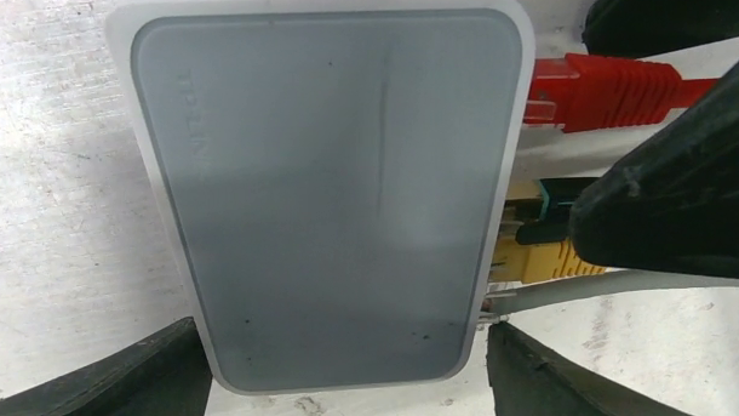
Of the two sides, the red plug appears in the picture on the right.
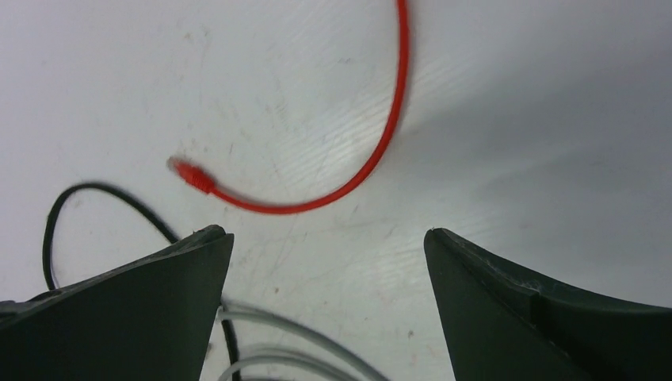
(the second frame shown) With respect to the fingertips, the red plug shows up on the left side of the frame.
